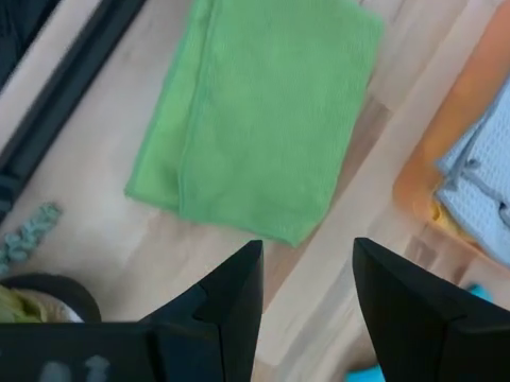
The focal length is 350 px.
Operator check: the green towel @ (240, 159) left or right of TCP?
=> left
In the direction the fingers point, how far is the green towel ahead of the jaws in centimetres? A rough figure will do. Don't use digits.
=> eighteen centimetres
